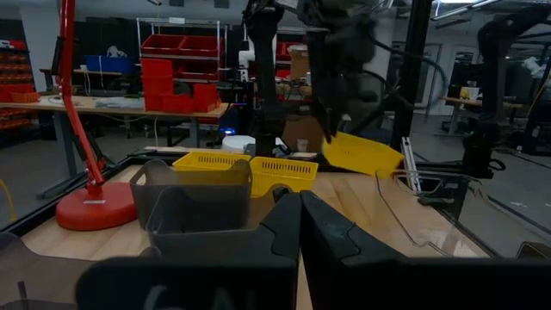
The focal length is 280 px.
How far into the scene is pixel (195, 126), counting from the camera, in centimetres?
243 centimeters
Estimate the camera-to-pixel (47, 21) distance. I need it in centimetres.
410 centimeters
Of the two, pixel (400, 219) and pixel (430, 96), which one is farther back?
pixel (430, 96)
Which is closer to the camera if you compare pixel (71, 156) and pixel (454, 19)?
pixel (71, 156)
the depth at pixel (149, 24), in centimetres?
390 centimeters
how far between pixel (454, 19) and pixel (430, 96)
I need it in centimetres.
122 centimeters
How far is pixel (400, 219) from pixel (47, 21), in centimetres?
554 centimeters
